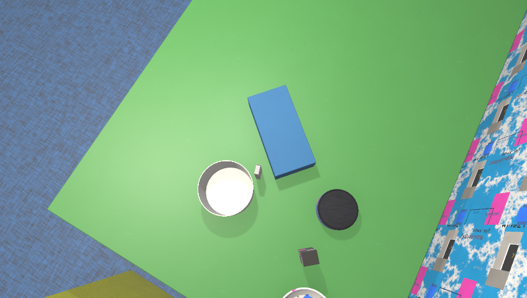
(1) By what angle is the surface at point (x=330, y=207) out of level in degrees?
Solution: 0
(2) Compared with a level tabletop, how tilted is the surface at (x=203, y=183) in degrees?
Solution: 87
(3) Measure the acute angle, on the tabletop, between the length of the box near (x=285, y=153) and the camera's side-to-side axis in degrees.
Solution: 71
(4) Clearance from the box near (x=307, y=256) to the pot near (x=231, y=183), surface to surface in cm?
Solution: 13.8
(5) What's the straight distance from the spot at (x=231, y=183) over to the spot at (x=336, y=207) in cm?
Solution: 23.5
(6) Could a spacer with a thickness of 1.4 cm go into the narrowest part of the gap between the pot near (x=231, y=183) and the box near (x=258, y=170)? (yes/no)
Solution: no
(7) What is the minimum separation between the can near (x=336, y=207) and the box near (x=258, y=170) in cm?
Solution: 13.6
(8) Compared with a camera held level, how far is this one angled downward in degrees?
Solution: 76
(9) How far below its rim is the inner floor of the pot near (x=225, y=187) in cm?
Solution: 6.3
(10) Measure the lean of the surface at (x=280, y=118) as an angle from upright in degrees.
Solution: 90
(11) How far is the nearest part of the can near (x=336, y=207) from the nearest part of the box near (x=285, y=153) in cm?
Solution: 6.4
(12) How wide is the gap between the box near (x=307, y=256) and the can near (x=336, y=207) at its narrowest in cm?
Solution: 5.2
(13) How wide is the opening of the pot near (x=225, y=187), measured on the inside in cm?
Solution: 11.2
